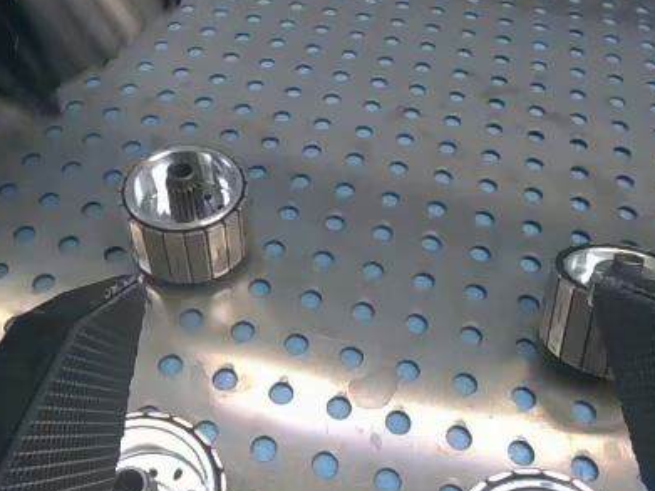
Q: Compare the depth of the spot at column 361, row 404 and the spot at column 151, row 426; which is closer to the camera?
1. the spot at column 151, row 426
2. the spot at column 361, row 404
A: 1
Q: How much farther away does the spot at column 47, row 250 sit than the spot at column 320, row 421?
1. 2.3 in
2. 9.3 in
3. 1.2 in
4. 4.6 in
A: 3
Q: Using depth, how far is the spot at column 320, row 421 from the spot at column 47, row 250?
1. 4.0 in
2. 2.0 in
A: 1
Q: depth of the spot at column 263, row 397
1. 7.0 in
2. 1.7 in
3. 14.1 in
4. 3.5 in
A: 1
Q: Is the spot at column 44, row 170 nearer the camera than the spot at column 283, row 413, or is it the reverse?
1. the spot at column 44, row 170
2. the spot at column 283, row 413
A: 2
